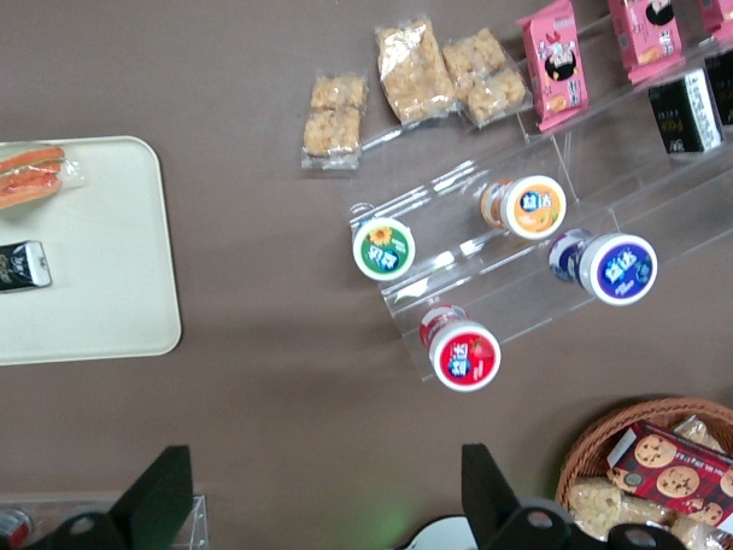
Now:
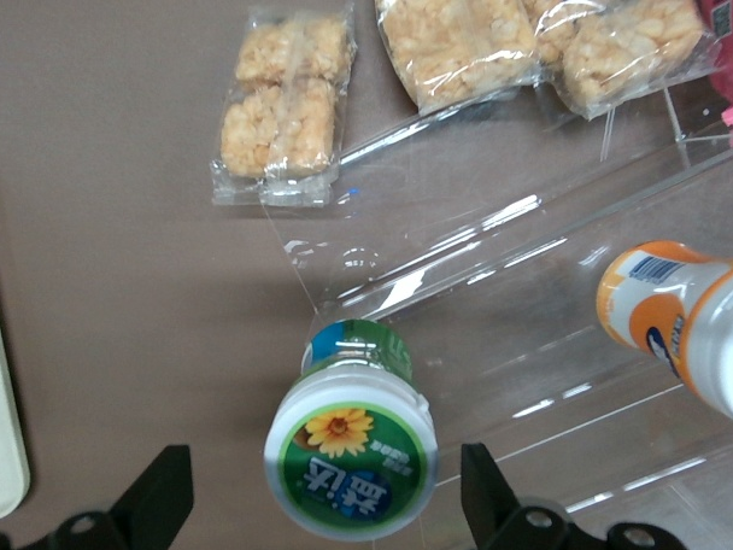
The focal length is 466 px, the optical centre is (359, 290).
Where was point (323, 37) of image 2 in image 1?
[354, 87]
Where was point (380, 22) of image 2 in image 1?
[381, 79]
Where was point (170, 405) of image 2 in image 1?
[264, 284]
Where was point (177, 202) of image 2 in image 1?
[272, 169]
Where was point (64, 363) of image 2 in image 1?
[204, 261]
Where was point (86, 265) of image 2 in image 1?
[220, 205]
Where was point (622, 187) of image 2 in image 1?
[503, 161]
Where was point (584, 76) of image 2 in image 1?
[476, 108]
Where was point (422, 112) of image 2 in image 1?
[402, 124]
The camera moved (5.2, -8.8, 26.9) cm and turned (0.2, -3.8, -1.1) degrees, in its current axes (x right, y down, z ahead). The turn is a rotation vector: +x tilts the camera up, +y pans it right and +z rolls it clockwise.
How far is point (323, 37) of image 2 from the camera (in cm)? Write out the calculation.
In image 1: (354, 87)
Lens distortion: small
Without the rotation = (354, 87) rotated by (-0.2, 3.8, 1.1) degrees = (389, 89)
Disparity in x = 389 − 323 = 66 px
Pixels from centre = 389 − 359 = 30 px
Depth = (focal length × move right − pixels from centre × move ahead) ÷ disparity = (466 × 5.2 − 30 × 26.9) ÷ 66 = (2423.2 − 807) ÷ 66 = 1616.2 ÷ 66 = 24.5 cm
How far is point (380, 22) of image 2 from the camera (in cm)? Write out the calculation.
In image 1: (381, 79)
Lens distortion: small
Without the rotation = (381, 79) rotated by (-0.2, 3.8, 1.1) degrees = (416, 81)
Disparity in y = 81 − 22 = 59 px
Pixels from centre = 81 − 290 = -209 px
Depth = (focal length × move down − pixels from centre × move ahead) ÷ disparity = (466 × (-8.8) − (-209) × 26.9) ÷ 59 = (-4100.8 − (-5622.1)) ÷ 59 = 1521.3 ÷ 59 = 25.8 cm
